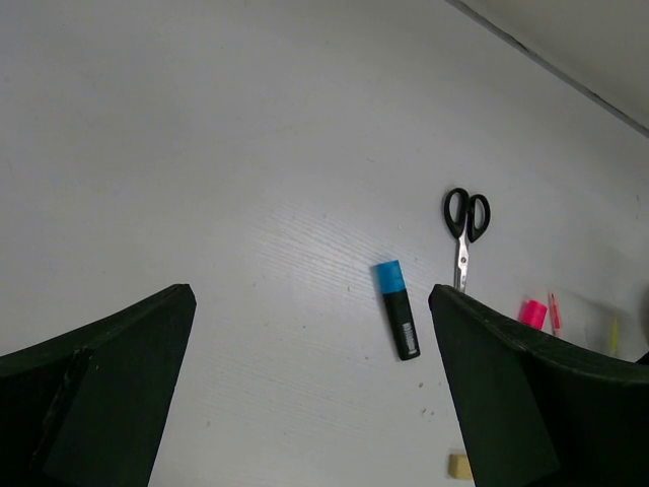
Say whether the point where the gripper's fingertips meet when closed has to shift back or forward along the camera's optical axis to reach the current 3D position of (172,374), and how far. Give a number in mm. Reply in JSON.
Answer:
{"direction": "back", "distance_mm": 19}

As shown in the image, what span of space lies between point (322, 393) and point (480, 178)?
32.4 centimetres

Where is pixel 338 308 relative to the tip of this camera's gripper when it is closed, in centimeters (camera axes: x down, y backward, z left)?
(4.5, -25.7, -1.7)

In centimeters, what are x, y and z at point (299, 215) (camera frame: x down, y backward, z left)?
(-3.4, -40.8, 2.8)

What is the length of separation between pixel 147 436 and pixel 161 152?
12.29 inches

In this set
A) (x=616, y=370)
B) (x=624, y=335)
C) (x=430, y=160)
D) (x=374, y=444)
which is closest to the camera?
(x=616, y=370)

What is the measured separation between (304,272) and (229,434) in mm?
163

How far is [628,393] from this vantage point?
53mm

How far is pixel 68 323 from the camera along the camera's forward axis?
322 mm

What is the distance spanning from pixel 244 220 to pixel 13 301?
7.77 inches

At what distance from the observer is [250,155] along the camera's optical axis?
1.312 feet

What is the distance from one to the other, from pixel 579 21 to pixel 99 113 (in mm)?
608

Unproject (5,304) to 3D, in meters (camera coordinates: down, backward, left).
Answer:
(0.044, -0.309, 0.254)

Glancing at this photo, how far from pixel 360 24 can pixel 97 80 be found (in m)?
0.299

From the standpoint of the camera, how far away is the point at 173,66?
0.387 metres

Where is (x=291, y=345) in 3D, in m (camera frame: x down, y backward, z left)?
(0.093, -0.383, 0.035)

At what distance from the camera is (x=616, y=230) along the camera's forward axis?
57.7 cm

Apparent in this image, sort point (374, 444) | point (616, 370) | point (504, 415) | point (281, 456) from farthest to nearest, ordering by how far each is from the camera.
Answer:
1. point (374, 444)
2. point (281, 456)
3. point (504, 415)
4. point (616, 370)

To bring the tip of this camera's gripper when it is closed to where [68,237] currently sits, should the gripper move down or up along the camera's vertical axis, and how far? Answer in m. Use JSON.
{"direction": "up", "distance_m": 0.026}

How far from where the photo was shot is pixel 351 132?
44.5 cm

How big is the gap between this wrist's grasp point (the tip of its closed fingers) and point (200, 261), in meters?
0.244

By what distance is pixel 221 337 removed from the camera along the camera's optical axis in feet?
1.187

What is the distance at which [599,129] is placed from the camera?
23.74 inches

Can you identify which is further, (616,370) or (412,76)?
(412,76)

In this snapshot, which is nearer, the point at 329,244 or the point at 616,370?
the point at 616,370

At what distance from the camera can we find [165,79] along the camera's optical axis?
38.2 centimetres

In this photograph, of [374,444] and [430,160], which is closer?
[374,444]
